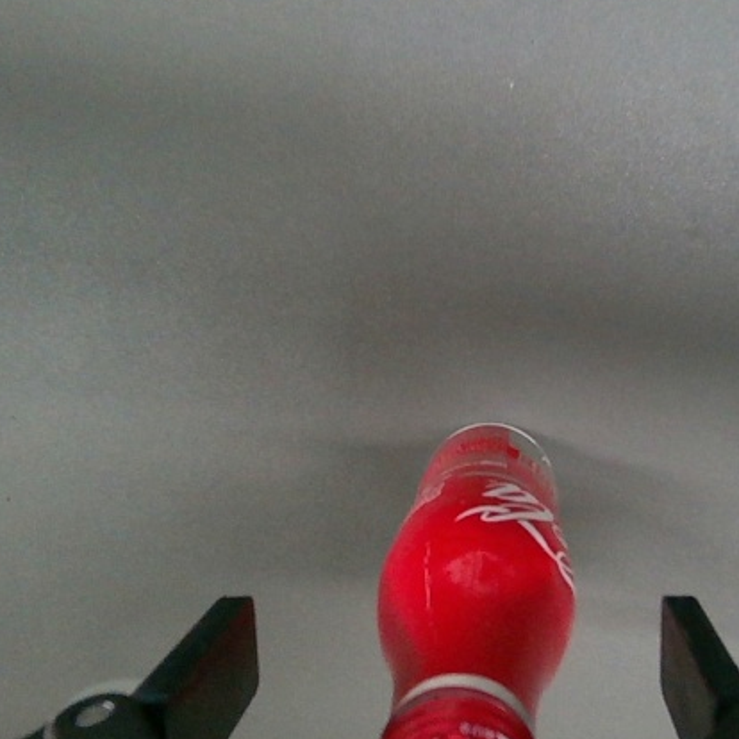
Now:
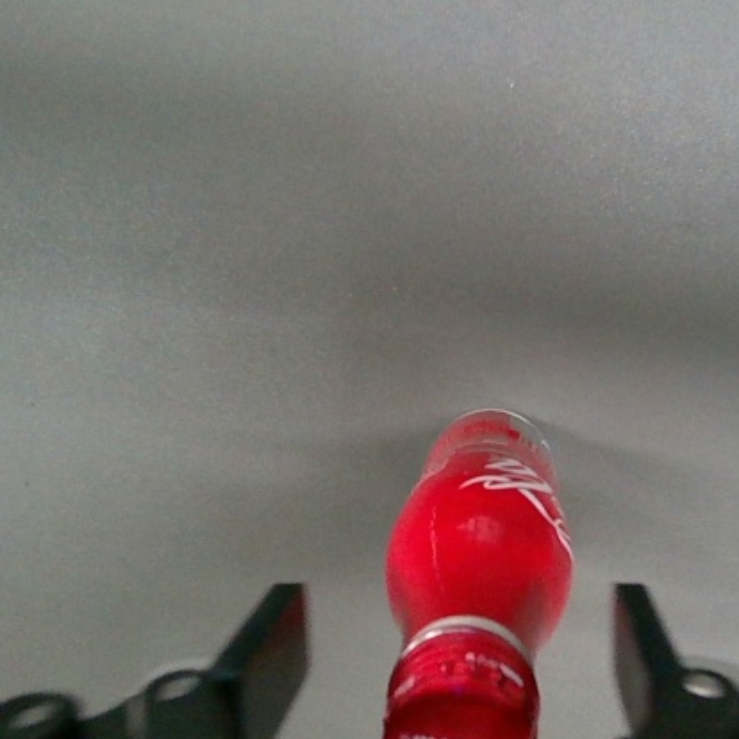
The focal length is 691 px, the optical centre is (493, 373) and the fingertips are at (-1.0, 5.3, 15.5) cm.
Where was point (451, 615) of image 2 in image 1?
[444, 673]
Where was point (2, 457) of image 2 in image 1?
out of view
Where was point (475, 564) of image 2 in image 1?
[471, 611]
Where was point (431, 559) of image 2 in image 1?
[424, 602]
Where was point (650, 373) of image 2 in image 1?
[655, 386]
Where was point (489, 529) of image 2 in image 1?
[486, 568]
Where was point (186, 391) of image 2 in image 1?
[173, 404]
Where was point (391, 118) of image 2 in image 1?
[386, 120]
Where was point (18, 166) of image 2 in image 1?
out of view
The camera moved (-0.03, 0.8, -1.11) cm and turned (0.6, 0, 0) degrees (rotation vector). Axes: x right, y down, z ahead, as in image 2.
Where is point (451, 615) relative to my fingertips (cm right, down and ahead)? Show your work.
Match in image 1: (444, 673)
Lens distortion: small
Corrected for the turn = (444, 673) rotated by (-0.6, 0, 0) degrees = (444, 682)
Shift in y = 682 - 615 = 67 px
Pixels from centre = 682 - 373 = 309 px
Depth = (focal length · move down - pixels from centre · move ahead) / shift = (691 · 0.8 - 309 · (-1.11)) / 67 = (552.8 - (-342.99)) / 67 = 895.79 / 67 = 13.4 cm
Right of the camera = (x - centre x) · depth / focal length = (451 - 493) · 13.4 / 691 = -0.8 cm
Down from the camera = (y - centre y) · depth / focal length = (615 - 373) · 13.4 / 691 = 4.7 cm
From the fingertips = (right, down, depth) - fingertips = (-0.8, 4.7, 13.4) - (-1.0, 5.3, 15.5) = (0.2, -0.6, -2.1) cm
Would closing now pinch that exact spot? yes
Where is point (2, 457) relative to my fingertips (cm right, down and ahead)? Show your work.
Match in image 1: out of view, so can't triangulate
Depth ≈ 29.8 cm
Right of the camera ≈ -21.5 cm
Down from the camera ≈ 3.7 cm
From the fingertips = (right, down, depth) - fingertips = (-21.5, 3.7, 29.8) - (-1.0, 5.3, 15.5) = (-20.5, -1.6, 14.3) cm
Would closing now pinch that exact spot? no
